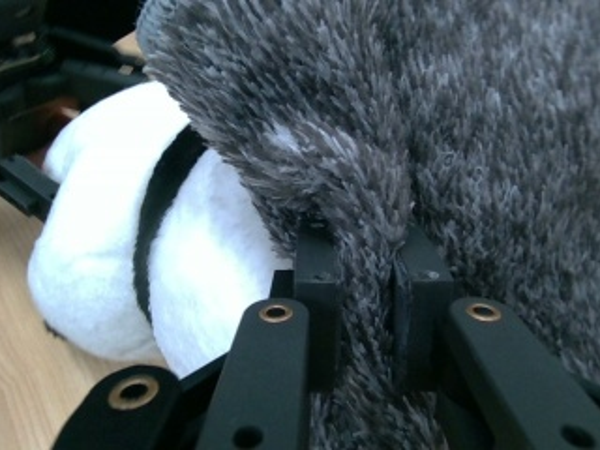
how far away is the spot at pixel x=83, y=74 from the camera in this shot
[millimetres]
234 mm or so.
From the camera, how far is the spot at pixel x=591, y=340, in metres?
Maybe 0.089 m.
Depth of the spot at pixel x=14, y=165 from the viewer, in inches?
About 7.4 in from the camera.
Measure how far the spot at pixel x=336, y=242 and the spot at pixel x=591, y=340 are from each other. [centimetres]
Around 6.3 cm.
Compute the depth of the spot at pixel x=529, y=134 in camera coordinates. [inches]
It's about 3.5 in away.
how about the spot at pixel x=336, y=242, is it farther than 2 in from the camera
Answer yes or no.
yes
